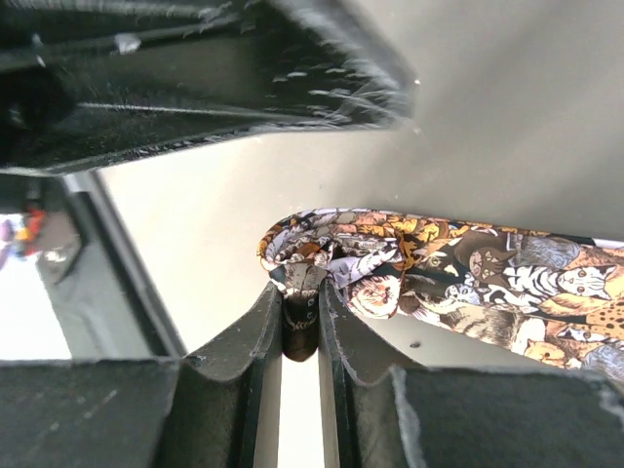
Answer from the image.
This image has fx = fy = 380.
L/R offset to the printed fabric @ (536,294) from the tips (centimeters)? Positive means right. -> 8.1
